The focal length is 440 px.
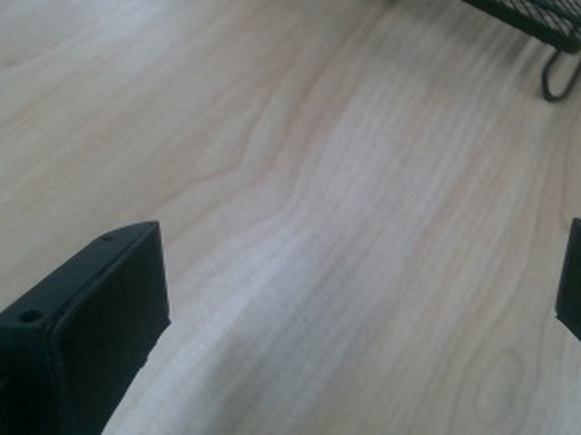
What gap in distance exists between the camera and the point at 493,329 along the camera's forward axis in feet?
0.473

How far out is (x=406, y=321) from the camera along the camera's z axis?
0.146 m

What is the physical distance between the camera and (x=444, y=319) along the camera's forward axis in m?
0.146

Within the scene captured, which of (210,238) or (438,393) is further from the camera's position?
(210,238)

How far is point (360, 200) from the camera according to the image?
0.539 feet

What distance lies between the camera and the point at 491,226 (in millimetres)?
159

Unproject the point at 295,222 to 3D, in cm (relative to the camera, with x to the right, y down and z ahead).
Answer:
(0.2, 0.2, 16.1)

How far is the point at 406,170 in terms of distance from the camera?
6.67 inches

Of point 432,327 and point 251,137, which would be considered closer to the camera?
point 432,327

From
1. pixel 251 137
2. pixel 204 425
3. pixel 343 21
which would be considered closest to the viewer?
pixel 204 425

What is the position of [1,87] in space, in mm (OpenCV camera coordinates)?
(-120, -54, 187)

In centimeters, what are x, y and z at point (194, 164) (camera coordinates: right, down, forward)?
(-3.7, -2.1, 17.1)

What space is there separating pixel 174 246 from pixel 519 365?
0.406ft

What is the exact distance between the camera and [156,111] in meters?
0.182

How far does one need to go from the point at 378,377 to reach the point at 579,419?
65 millimetres

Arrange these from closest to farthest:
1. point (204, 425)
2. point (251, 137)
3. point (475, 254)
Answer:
1. point (204, 425)
2. point (475, 254)
3. point (251, 137)

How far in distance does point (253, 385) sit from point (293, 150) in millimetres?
88

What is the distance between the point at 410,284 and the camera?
151mm

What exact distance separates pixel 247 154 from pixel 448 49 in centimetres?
10.5

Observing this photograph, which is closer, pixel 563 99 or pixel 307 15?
pixel 563 99

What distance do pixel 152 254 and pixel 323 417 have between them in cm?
8.0

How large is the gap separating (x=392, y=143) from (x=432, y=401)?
9.6cm

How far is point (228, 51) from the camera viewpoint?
7.67 inches
